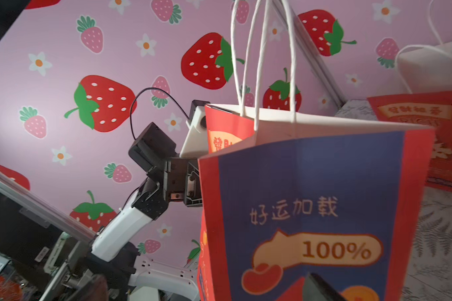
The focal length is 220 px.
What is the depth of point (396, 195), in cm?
11.0
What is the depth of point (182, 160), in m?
0.339
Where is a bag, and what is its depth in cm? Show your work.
Location: (311, 188)
Edges: (203, 205), (413, 235)
Apparent span = √((413 − 203)² + (235 − 205)²) = 212 px
Actual span ≈ 11.2 cm
Depth = focal length × actual span ÷ apparent span = 220 × 11.2 ÷ 212 = 11.6 cm
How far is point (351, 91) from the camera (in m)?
0.836
